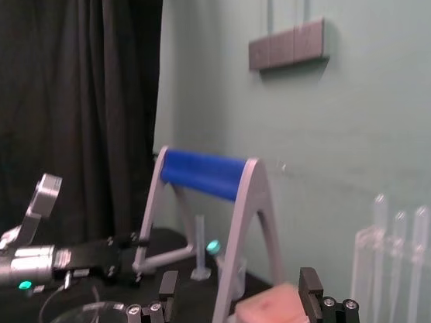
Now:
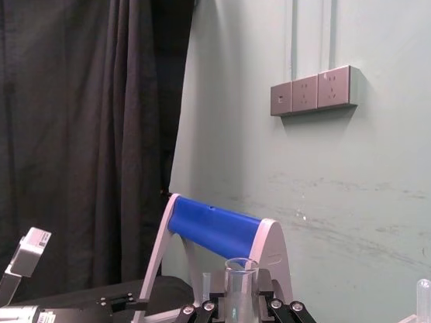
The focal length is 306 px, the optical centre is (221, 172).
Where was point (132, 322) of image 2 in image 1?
[134, 263]
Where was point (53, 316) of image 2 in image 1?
[70, 252]
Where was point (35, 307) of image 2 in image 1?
[52, 246]
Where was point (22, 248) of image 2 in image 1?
[40, 191]
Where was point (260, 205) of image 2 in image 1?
[242, 158]
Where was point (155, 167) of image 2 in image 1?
[140, 127]
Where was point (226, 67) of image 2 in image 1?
[203, 24]
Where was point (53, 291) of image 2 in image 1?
hidden
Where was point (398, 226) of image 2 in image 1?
[366, 166]
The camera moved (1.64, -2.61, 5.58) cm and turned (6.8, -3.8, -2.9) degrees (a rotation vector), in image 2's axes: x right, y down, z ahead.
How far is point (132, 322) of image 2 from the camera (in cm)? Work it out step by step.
In image 1: (134, 263)
Lens distortion: small
With the camera's turn undone = (134, 263) rotated by (-6.8, 3.8, 2.9) degrees = (147, 298)
Disparity in y = 298 - 322 = -24 px
Pixels from centre = 298 - 172 = 126 px
Depth = (focal length * move down - pixels from centre * move ahead) / disparity = (306 * (-2.61) - 126 * 5.58) / (-24) = (-798.66 - 703.08) / (-24) = -1501.74 / (-24) = 62.6 cm
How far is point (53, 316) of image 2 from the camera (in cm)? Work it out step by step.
In image 1: (70, 252)
Lens distortion: small
With the camera's turn undone = (70, 252) rotated by (-6.8, 3.8, 2.9) degrees = (85, 282)
Disparity in y = 282 - 316 = -34 px
Pixels from centre = 282 - 172 = 110 px
Depth = (focal length * move down - pixels from centre * move ahead) / disparity = (306 * (-2.61) - 110 * 5.58) / (-34) = (-798.66 - 613.8) / (-34) = -1412.46 / (-34) = 41.5 cm
